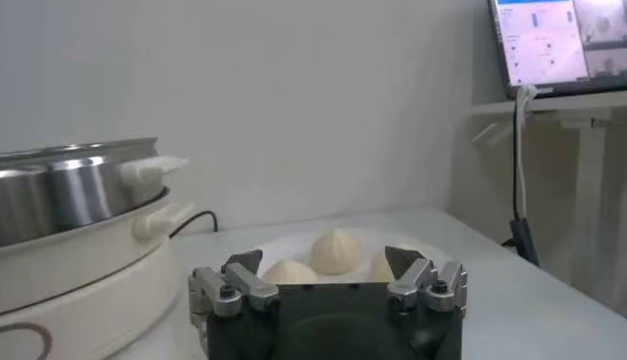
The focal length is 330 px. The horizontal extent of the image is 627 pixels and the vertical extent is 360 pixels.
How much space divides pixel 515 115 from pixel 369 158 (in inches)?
11.46

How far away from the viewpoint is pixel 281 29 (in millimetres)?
654

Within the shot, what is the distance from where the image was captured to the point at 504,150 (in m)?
0.73

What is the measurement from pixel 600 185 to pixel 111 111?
91.3 cm

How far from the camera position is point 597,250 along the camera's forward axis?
57.0cm

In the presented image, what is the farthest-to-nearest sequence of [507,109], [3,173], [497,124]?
[497,124]
[507,109]
[3,173]

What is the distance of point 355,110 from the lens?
2.291ft

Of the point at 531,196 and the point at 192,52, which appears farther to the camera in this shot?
the point at 531,196

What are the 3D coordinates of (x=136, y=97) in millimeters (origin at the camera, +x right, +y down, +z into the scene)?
(-354, -166, 652)

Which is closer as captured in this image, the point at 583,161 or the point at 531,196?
the point at 583,161

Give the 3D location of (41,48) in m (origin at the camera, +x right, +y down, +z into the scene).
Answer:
(-0.510, -0.246, 0.614)

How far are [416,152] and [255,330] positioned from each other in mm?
654

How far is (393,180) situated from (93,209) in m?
0.58

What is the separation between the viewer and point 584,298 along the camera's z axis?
0.36 meters

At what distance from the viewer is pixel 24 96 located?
0.63 meters

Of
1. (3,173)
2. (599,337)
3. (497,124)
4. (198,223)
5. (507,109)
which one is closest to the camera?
(3,173)

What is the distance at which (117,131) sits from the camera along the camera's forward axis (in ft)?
2.17

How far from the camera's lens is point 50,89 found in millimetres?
630

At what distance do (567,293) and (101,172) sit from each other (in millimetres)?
525

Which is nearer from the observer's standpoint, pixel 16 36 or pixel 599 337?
pixel 599 337

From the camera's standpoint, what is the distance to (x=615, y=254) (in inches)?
22.58

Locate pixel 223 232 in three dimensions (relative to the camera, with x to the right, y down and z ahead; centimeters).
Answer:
(-18.8, 11.0, 68.2)

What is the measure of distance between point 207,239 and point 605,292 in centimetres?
75.6
